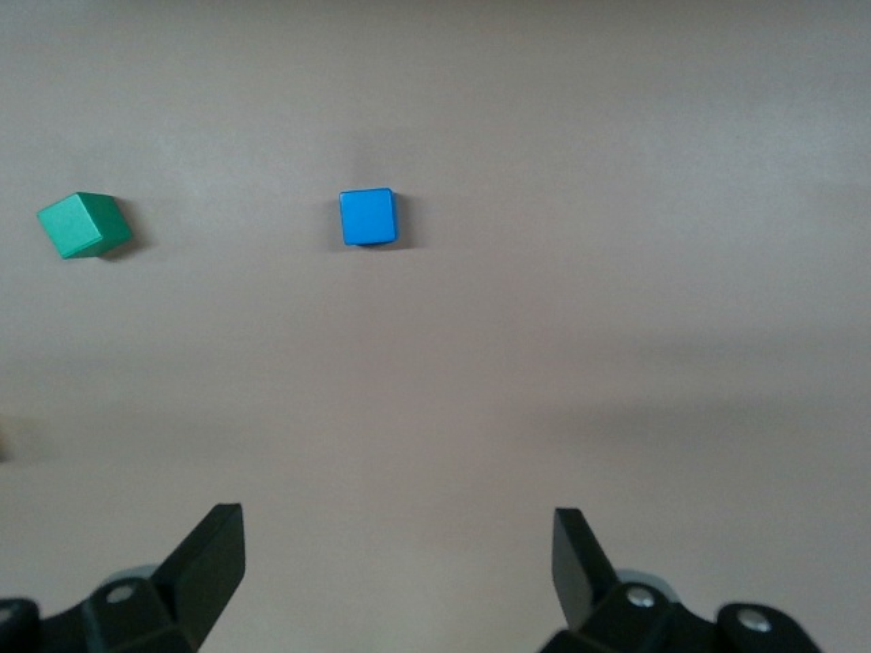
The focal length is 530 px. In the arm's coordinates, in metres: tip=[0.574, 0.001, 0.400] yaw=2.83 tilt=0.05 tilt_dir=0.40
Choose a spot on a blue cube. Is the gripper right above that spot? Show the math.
Blue cube: pixel (368, 210)
Going straight down, the gripper lands at: (439, 329)
Offset right in the image ≈ -0.063 m
Offset up in the image ≈ 0.120 m
Image right, in the arm's axes = (cos(yaw), sin(yaw)) = (cos(2.83), sin(2.83)) = (-0.952, 0.307)
Image up, in the arm's axes = (-sin(yaw), cos(yaw)) = (-0.307, -0.952)
Move = offset right × image right + offset up × image up = -0.063 × (-0.952, 0.307) + 0.120 × (-0.307, -0.952) = (0.023, -0.134) m
Goal = tip + move = (0.574, 0.001) + (0.023, -0.134) = (0.597, -0.133) m
Length of the move = √(0.023² + (-0.134)²) = 0.136 m
Lined up (within 0.02 m)? 0.136 ≥ 0.02, so no
